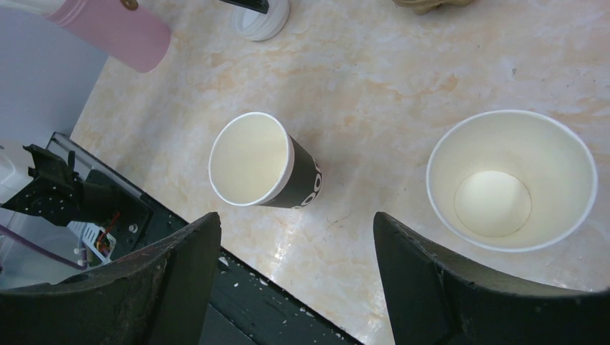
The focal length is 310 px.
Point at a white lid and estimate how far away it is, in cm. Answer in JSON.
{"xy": [257, 25], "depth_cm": 43.6}
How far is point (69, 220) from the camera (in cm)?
44.3
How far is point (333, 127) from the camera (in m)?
0.374
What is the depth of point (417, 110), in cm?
33.3
